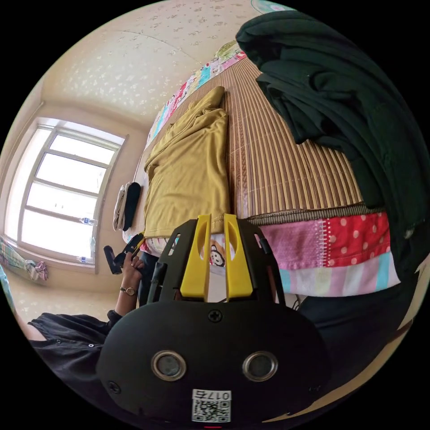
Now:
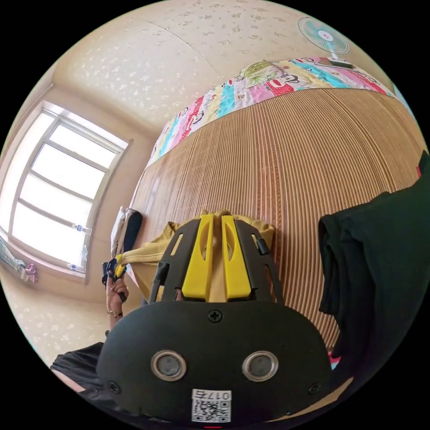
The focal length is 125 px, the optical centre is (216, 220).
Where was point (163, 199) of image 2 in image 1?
hidden
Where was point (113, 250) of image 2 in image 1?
[114, 221]
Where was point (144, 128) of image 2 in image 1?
[137, 123]
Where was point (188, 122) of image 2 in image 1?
[175, 104]
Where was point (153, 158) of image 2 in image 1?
[148, 143]
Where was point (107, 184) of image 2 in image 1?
[109, 178]
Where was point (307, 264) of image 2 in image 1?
[270, 130]
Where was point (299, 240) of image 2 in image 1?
[257, 119]
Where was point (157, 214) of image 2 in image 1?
hidden
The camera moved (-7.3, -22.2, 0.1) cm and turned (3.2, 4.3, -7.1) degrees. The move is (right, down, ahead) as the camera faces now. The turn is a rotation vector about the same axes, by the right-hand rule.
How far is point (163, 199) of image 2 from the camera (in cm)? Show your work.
Match in image 1: hidden, so can't triangulate
Estimated depth: about 59.7 cm
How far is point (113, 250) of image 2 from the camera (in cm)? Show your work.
Match in image 1: (114, 221)
Lens distortion: too large to triangulate
Estimated depth: about 59.4 cm
